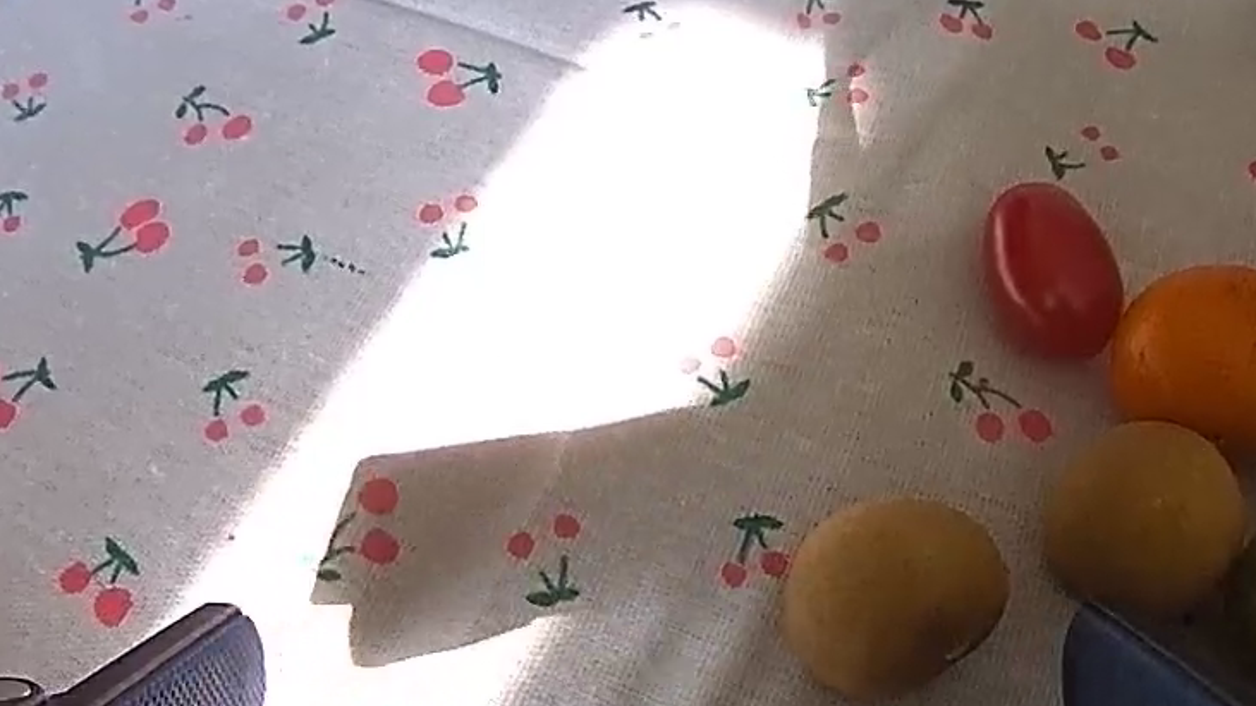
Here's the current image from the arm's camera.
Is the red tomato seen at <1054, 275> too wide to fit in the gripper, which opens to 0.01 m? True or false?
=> true
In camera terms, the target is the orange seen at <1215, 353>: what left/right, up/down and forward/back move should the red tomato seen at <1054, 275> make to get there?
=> right: 0.018 m; down: 0.011 m; back: 0.021 m
